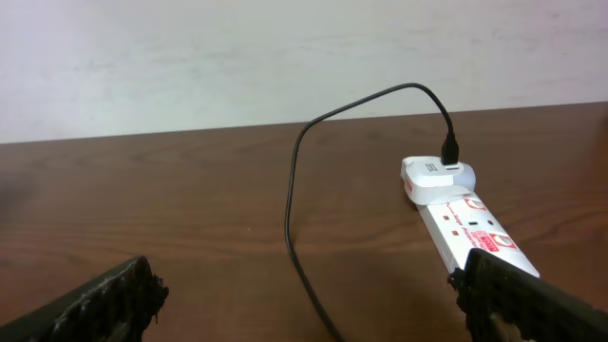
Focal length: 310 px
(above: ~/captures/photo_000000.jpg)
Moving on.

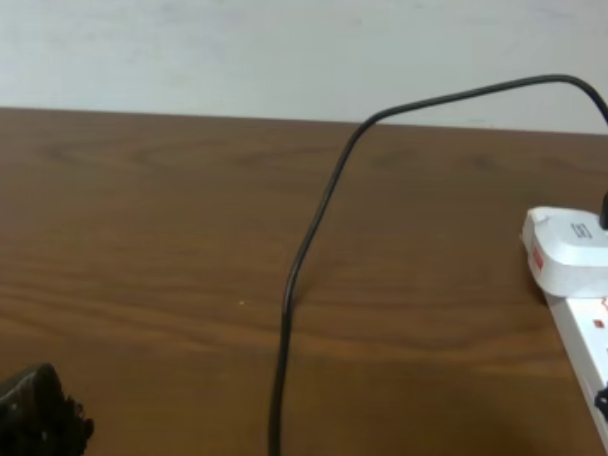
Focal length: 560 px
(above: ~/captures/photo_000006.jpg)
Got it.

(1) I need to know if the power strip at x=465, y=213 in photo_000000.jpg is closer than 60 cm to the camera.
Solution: yes
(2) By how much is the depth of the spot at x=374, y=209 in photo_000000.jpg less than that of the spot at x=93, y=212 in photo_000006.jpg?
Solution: 9.2 cm
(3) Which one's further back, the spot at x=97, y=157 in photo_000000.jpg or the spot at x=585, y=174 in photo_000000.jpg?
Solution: the spot at x=97, y=157 in photo_000000.jpg
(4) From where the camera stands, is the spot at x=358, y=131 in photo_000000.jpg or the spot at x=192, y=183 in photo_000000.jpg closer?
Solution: the spot at x=192, y=183 in photo_000000.jpg
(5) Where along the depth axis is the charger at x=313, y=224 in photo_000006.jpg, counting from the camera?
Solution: 41.7 cm
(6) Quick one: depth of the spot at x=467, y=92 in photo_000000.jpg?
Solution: 58.0 cm
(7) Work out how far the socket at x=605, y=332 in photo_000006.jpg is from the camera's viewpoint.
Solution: 30.5 cm
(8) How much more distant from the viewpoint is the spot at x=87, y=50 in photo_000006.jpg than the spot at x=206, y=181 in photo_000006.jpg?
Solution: 10.6 cm
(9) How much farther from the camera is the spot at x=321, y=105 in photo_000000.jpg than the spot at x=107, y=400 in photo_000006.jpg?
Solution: 29.4 cm
